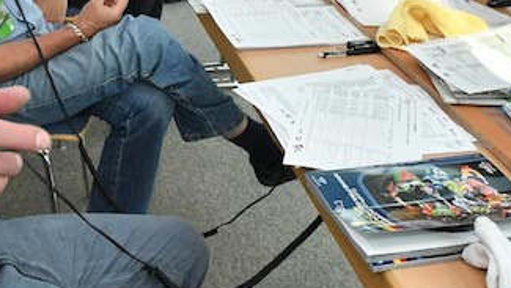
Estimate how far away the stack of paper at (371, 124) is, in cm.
126.3
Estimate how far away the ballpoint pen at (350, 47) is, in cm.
154.2
